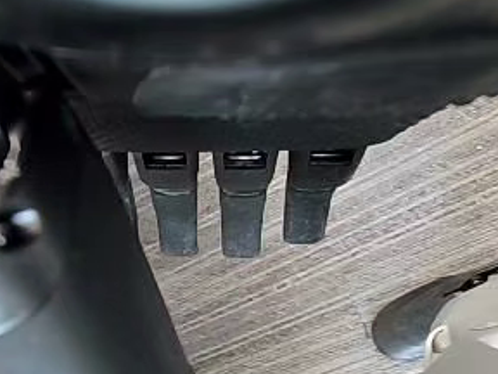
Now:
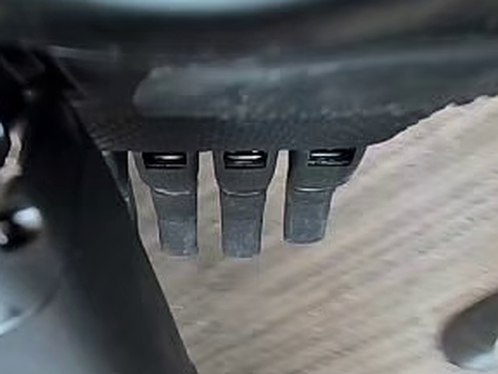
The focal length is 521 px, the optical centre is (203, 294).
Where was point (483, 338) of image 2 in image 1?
[414, 330]
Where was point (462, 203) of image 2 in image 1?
[405, 193]
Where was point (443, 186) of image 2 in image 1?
[388, 174]
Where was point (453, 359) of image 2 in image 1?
[383, 348]
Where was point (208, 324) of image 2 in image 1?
hidden
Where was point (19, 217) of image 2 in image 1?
on the gripper
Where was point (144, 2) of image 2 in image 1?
on the gripper
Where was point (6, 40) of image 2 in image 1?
on the gripper
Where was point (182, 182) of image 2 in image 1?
on the gripper
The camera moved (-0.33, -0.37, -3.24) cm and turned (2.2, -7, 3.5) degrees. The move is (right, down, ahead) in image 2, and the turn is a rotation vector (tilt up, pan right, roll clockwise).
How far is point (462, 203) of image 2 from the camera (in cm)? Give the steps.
Same point in image 1: (405, 193)
Lens distortion: small
Corrected for the turn = (405, 193) rotated by (-2.2, 7, -3.5) degrees = (474, 194)
Disparity in x = 474 - 462 = 12 px
Pixels from centre = 474 - 203 = 271 px
Depth = (focal length * move right - pixels from centre * move ahead) / disparity = (521 * (-0.33) - 271 * (-3.24)) / 12 = (-171.93 - (-878.04)) / 12 = 706.11 / 12 = 58.8 cm
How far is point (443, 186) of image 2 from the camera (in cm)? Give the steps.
Same point in image 1: (388, 174)
Lens distortion: small
Corrected for the turn = (388, 174) rotated by (-2.2, 7, -3.5) degrees = (454, 176)
Disparity in x = 454 - 443 = 11 px
Pixels from centre = 454 - 203 = 251 px
Depth = (focal length * move right - pixels from centre * move ahead) / disparity = (521 * (-0.33) - 251 * (-3.24)) / 11 = (-171.93 - (-813.24)) / 11 = 641.31 / 11 = 58.3 cm
